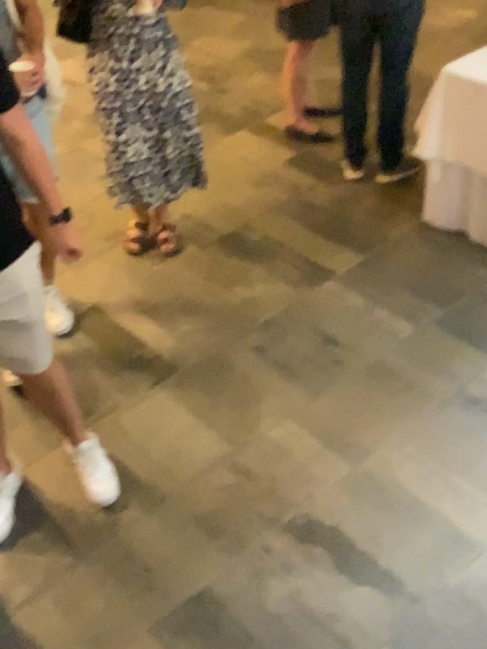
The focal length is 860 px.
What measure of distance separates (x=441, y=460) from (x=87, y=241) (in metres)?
1.90

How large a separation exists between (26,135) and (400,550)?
5.06 ft

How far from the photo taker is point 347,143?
4078 mm

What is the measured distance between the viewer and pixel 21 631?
2360 mm

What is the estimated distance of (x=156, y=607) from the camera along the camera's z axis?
2427mm

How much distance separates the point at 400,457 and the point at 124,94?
1760mm

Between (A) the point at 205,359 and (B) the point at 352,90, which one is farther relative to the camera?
(B) the point at 352,90

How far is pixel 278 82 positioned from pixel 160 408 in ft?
8.41

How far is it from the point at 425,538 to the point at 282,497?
1.41 ft

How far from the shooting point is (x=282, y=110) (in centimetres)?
459

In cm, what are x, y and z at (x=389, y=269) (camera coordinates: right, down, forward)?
(59, -22, 351)

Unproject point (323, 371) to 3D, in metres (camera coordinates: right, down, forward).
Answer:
(0.28, 0.16, 3.10)

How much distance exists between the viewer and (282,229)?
12.4ft

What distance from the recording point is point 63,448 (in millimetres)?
2834

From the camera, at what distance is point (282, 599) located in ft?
7.95

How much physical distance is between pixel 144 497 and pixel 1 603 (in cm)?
52

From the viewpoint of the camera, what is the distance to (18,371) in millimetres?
2416

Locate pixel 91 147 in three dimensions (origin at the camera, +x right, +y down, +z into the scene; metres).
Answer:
(-0.87, -1.01, 4.80)

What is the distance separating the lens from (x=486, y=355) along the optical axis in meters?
3.09
